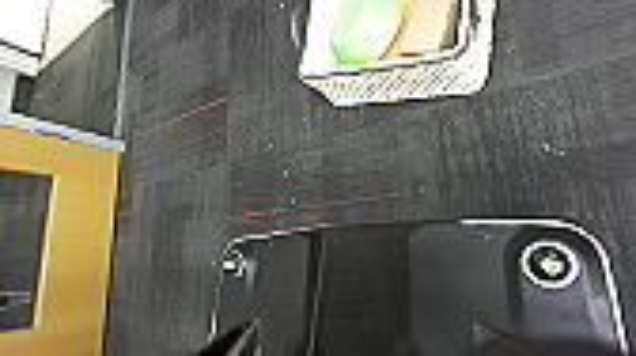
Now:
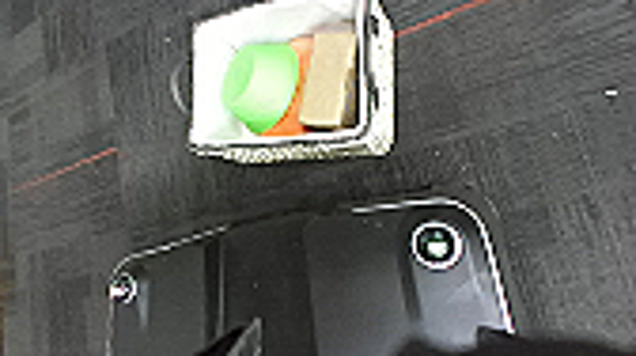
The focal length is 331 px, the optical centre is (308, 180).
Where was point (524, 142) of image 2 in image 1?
[628, 76]
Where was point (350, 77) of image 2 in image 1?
[453, 10]
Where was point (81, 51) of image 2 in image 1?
[208, 20]
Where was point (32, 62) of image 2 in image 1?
[167, 32]
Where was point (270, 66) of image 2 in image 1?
[378, 8]
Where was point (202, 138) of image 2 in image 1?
[310, 71]
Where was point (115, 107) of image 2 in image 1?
[231, 64]
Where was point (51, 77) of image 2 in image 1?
[180, 43]
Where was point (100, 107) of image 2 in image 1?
[218, 65]
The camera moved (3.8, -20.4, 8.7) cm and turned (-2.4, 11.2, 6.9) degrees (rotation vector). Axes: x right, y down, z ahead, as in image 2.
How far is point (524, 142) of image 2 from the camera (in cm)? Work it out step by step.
In image 1: (628, 76)
Lens distortion: small
With the camera's turn undone = (628, 76) rotated by (2.4, -11.2, -6.9) degrees = (512, 47)
Parallax in y = 47 − 142 = -95 px
Pixels from centre = 47 − 180 = -133 px
Depth = (focal length × move down − pixels from centre × move ahead) / parallax = (331 × (-20.4) − (-133) × 8.7) / (-95) = (-6752.4 − (-1157.1)) / (-95) = -5595.3 / (-95) = 58.9 cm
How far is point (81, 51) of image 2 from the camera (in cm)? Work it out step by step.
In image 1: (208, 20)
Lens distortion: small
With the camera's turn undone = (208, 20) rotated by (2.4, -11.2, -6.9) degrees = (106, 6)
Parallax in y = 6 − 51 = -45 px
Pixels from centre = 6 − 180 = -174 px
Depth = (focal length × move down − pixels from centre × move ahead) / parallax = (331 × (-20.4) − (-174) × 8.7) / (-45) = (-6752.4 − (-1513.8)) / (-45) = -5238.6 / (-45) = 116.4 cm
